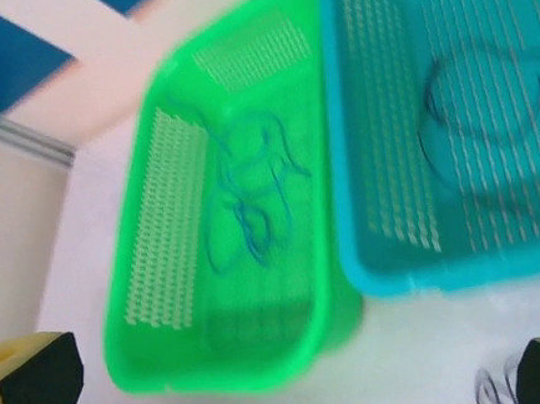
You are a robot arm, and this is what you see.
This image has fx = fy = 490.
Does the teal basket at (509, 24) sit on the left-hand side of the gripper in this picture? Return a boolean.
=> false
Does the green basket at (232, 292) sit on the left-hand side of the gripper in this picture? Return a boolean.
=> true
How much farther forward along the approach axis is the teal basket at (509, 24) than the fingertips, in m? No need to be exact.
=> 0.35 metres
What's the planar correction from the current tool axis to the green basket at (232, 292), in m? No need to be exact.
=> 0.07 metres left; 0.25 metres down
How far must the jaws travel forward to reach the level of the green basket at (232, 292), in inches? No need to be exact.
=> 13 inches
